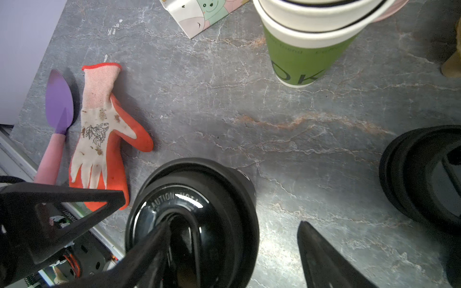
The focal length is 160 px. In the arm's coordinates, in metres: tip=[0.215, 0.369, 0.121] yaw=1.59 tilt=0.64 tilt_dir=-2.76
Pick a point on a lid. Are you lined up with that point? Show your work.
Lid: at (195, 211)
Where the gripper would land if lowered straight down: (254, 196)
Gap right in the picture ≈ -0.016 m
Gap up in the picture ≈ 0.013 m (measured in the arm's xy plane; from this camera angle, the point appears below the landing spot)
Picture right, in the arm's axes = (cos(yaw), sin(yaw)) = (cos(1.59), sin(1.59)) = (-0.019, 1.000)
Picture up, in the arm's axes = (-sin(yaw), cos(yaw)) = (-1.000, -0.019)
Move = gap right × picture right + gap up × picture up = -0.016 × (-0.019, 1.000) + 0.013 × (-1.000, -0.019) = (-0.013, -0.016) m
Target = tip + move = (0.215, 0.369) + (-0.013, -0.016) = (0.202, 0.353) m
Length of the move = √((-0.013)² + (-0.016)²) = 0.021 m
Lined up (within 0.02 m)? 0.021 ≥ 0.02, so no
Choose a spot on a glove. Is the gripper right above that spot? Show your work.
Glove: at (100, 139)
Where the gripper would land if lowered straight down: (254, 196)
Gap right in the picture ≈ -0.232 m
Gap up in the picture ≈ 0.068 m
Picture right, in the arm's axes = (cos(yaw), sin(yaw)) = (cos(1.59), sin(1.59)) = (-0.019, 1.000)
Picture up, in the arm's axes = (-sin(yaw), cos(yaw)) = (-1.000, -0.019)
Move = gap right × picture right + gap up × picture up = -0.232 × (-0.019, 1.000) + 0.068 × (-1.000, -0.019) = (-0.064, -0.233) m
Target = tip + move = (0.215, 0.369) + (-0.064, -0.233) = (0.151, 0.136) m
Length of the move = √((-0.064)² + (-0.233)²) = 0.242 m
Lined up (within 0.02 m)? 0.242 ≥ 0.02, so no
